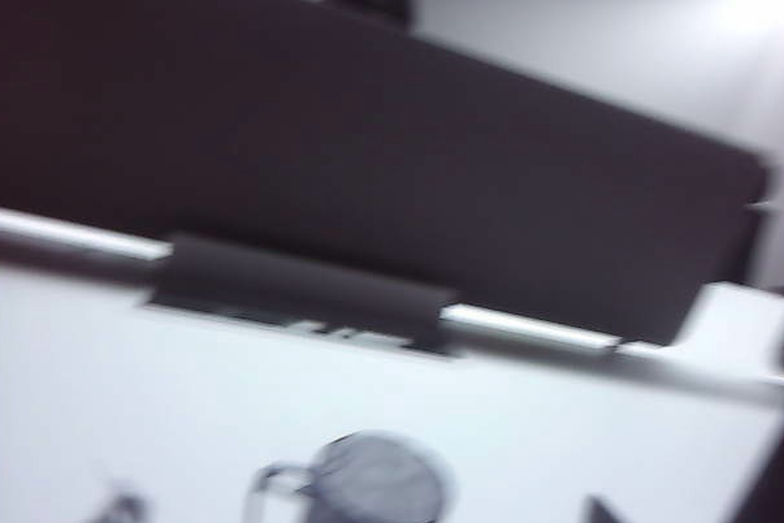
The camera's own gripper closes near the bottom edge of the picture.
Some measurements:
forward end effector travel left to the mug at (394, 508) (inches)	5.8
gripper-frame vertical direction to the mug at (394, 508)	down
